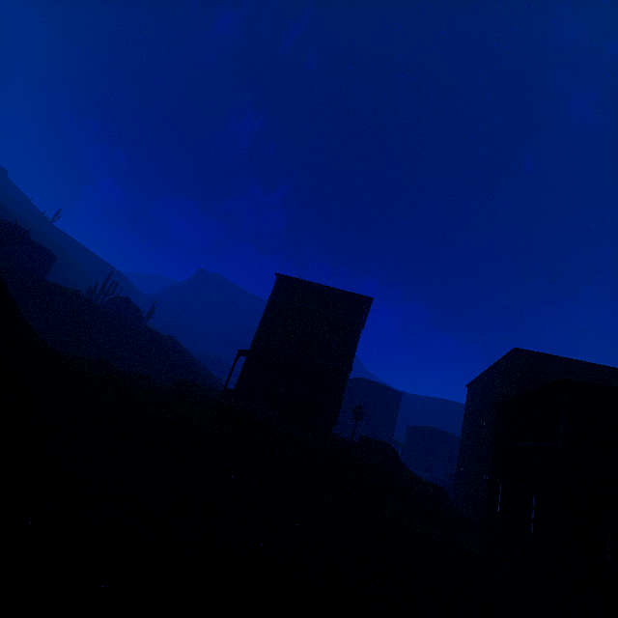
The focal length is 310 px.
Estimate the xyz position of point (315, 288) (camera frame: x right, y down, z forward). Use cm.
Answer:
(53, -175, 2603)

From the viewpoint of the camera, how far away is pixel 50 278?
5238cm

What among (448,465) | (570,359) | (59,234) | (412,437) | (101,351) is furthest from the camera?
(59,234)

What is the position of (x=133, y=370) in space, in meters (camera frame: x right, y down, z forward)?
(-17.43, 6.10, 30.73)

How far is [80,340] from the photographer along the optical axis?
2722 centimetres

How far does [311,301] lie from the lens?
25625mm

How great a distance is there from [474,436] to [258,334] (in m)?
19.8

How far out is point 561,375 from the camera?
1864cm

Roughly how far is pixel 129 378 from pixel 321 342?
13147 millimetres

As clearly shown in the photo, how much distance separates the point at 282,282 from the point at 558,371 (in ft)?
65.5

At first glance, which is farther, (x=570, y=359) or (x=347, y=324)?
(x=347, y=324)

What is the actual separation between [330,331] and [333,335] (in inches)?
15.5

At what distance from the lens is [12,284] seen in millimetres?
25391

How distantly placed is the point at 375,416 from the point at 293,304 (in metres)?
30.9

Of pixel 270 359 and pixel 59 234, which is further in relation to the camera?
pixel 59 234

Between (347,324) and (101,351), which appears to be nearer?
(347,324)

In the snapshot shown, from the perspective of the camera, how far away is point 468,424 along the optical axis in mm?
28547

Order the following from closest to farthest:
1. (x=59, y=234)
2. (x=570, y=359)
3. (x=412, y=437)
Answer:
1. (x=570, y=359)
2. (x=412, y=437)
3. (x=59, y=234)

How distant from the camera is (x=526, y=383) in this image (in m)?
18.9

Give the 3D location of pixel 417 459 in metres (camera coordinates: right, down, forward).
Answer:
(17.01, 23.51, 48.38)

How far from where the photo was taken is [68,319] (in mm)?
27422

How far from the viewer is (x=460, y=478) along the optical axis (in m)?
27.7

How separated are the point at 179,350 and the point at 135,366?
8.95 metres
